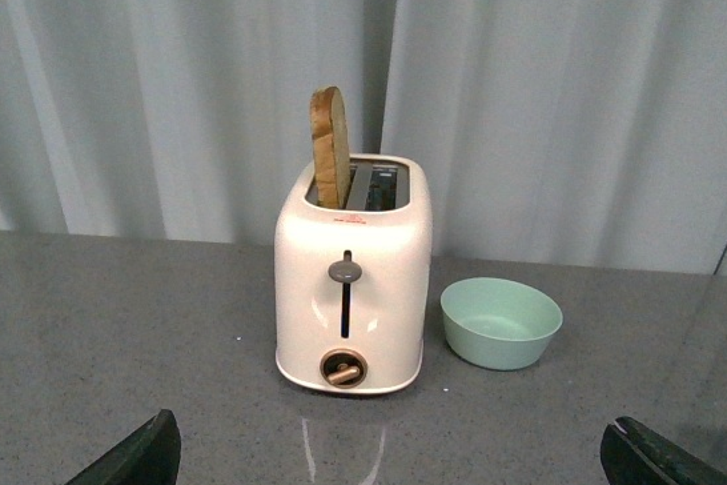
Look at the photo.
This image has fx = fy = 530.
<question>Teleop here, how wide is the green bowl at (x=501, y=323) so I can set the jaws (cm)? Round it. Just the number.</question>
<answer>11</answer>
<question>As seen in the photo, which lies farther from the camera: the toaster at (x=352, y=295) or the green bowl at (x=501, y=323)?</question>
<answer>green bowl</answer>
